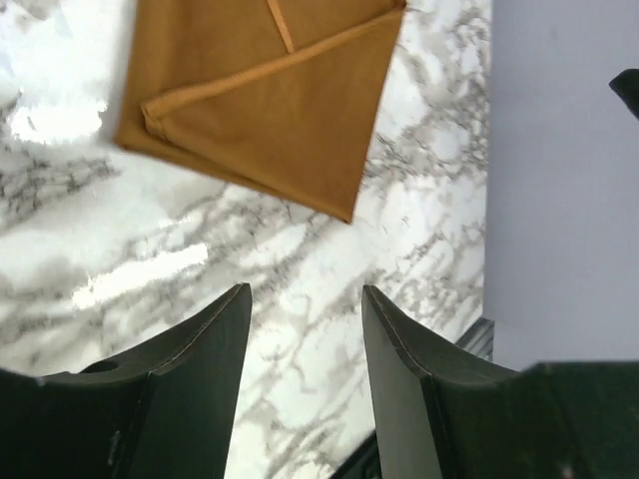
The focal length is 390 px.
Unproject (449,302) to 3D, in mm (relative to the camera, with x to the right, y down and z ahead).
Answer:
(198, 91, 606)

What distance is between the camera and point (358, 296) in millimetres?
427

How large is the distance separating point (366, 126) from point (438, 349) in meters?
0.32

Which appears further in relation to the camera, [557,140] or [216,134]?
[557,140]

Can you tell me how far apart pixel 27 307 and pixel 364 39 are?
0.33 meters

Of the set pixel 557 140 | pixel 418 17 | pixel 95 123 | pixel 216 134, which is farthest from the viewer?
pixel 557 140

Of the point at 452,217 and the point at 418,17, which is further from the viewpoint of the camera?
the point at 452,217

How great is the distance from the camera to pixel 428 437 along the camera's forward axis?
58 mm

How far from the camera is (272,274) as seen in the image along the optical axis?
330mm

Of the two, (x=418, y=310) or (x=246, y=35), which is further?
(x=418, y=310)

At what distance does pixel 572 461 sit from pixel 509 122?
0.67 meters

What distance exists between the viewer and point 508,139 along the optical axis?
0.62m

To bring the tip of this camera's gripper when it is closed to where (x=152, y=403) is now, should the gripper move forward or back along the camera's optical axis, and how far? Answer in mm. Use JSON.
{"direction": "back", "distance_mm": 85}

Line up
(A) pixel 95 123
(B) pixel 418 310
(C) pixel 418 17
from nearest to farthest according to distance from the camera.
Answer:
1. (A) pixel 95 123
2. (C) pixel 418 17
3. (B) pixel 418 310

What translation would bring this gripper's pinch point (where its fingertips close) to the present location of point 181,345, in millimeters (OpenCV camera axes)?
(-25, 4, -62)

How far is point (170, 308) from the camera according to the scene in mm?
267

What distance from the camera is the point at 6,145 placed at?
0.19 meters

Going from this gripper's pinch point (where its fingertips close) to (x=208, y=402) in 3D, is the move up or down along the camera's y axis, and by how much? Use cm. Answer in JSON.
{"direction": "down", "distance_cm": 2.0}

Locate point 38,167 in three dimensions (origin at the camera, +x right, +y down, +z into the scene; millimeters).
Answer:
(-147, -40, 200)

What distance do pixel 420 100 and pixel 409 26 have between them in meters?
0.08

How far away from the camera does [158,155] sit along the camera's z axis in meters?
0.24

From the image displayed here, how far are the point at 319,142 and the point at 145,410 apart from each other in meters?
0.30

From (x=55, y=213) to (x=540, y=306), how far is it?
27.76 inches

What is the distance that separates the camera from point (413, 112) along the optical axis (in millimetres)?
448

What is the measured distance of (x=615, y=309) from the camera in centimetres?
59.5

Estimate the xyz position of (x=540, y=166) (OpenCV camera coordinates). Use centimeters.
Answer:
(33.8, -12.1, 60.0)

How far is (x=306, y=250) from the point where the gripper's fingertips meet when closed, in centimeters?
20.7
